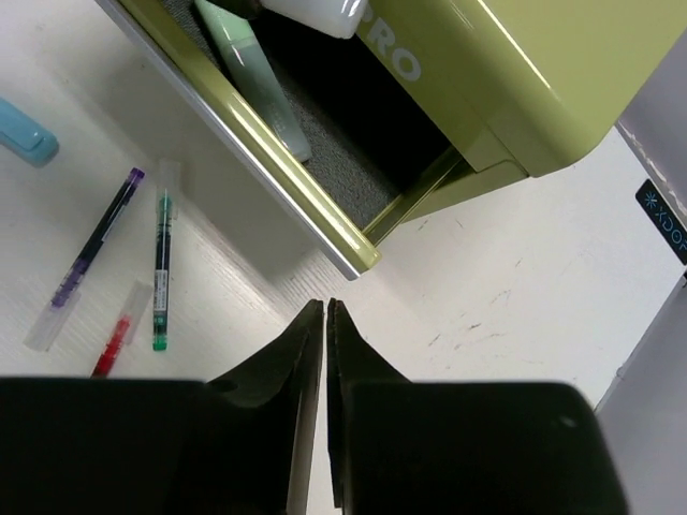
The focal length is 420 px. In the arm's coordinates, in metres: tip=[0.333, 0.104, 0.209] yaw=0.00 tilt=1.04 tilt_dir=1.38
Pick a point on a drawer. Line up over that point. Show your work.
Drawer: pixel (382, 156)
Where the gripper would land: (258, 311)
Gap right in the image ≈ 0.068 m
Gap up in the image ≈ 0.106 m
Image right, in the arm's axes = (cos(yaw), sin(yaw)) = (cos(0.00), sin(0.00)) = (1.000, 0.000)
Image up, in the arm's axes = (-sin(yaw), cos(yaw)) = (0.000, 1.000)
Move = gap right × image right + gap up × image up = 0.068 × (1.000, 0.000) + 0.106 × (0.000, 1.000) = (0.068, 0.106) m
New position = tip + move = (0.333, 0.104) + (0.068, 0.106) = (0.401, 0.210) m
Length of the move = √(0.068² + 0.106²) = 0.126 m
Lined up already (within 0.02 m)? 0.126 ≥ 0.02, so no
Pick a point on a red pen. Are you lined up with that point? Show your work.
Red pen: pixel (130, 317)
Where the gripper would land: (258, 311)
Gap right in the image ≈ -0.093 m
Gap up in the image ≈ -0.005 m
Image right, in the arm's axes = (cos(yaw), sin(yaw)) = (cos(0.00), sin(0.00)) = (1.000, 0.000)
Image up, in the arm's axes = (-sin(yaw), cos(yaw)) = (0.000, 1.000)
Move = gap right × image right + gap up × image up = -0.093 × (1.000, 0.000) + (-0.005) × (0.000, 1.000) = (-0.093, -0.005) m
New position = tip + move = (0.333, 0.104) + (-0.093, -0.005) = (0.240, 0.099) m
Length of the move = √((-0.093)² + (-0.005)²) = 0.093 m
Lined up (within 0.02 m)? 0.093 ≥ 0.02, so no
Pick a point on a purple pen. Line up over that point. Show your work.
Purple pen: pixel (46, 327)
Where the gripper would land: (258, 311)
Gap right in the image ≈ -0.146 m
Gap up in the image ≈ -0.014 m
Image right, in the arm's axes = (cos(yaw), sin(yaw)) = (cos(0.00), sin(0.00)) = (1.000, 0.000)
Image up, in the arm's axes = (-sin(yaw), cos(yaw)) = (0.000, 1.000)
Move = gap right × image right + gap up × image up = -0.146 × (1.000, 0.000) + (-0.014) × (0.000, 1.000) = (-0.146, -0.014) m
New position = tip + move = (0.333, 0.104) + (-0.146, -0.014) = (0.187, 0.090) m
Length of the move = √((-0.146)² + (-0.014)²) = 0.147 m
Lined up already (within 0.02 m)? 0.147 ≥ 0.02, so no
